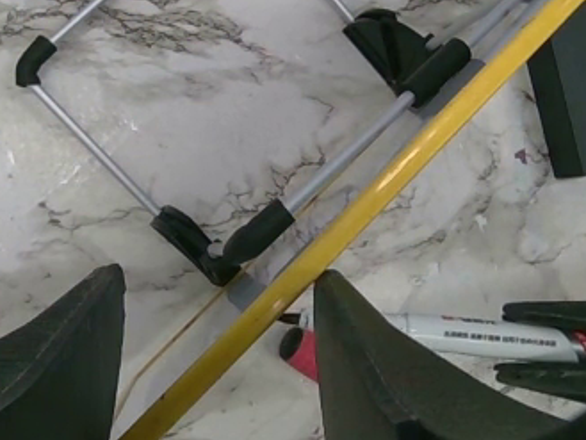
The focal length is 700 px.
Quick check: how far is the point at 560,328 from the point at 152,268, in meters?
0.208 meters
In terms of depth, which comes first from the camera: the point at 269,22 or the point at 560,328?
The point at 560,328
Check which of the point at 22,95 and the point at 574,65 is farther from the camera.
The point at 574,65
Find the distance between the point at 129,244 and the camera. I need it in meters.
0.345 meters
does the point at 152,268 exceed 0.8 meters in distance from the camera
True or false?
False
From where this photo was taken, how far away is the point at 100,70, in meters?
0.341 meters
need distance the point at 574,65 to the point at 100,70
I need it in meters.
0.255 meters
